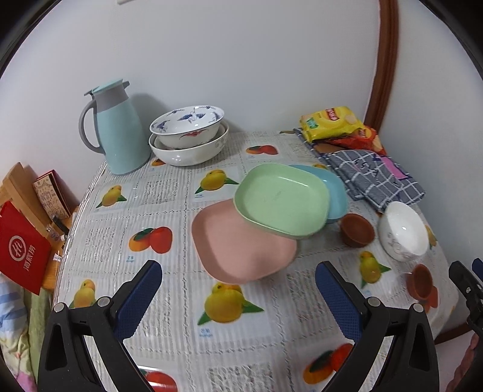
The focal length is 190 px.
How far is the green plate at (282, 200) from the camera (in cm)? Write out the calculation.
Actual span ≈ 14.6 cm
Edge pixels: (239, 184), (328, 215)
Span in the image = √((328 - 239)² + (215 - 184)²) = 94 px
Depth = focal length × actual span / span in the image = 190 × 14.6 / 94 = 29.5 cm
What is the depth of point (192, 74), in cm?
39.1
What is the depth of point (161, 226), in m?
0.308
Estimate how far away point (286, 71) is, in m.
0.420
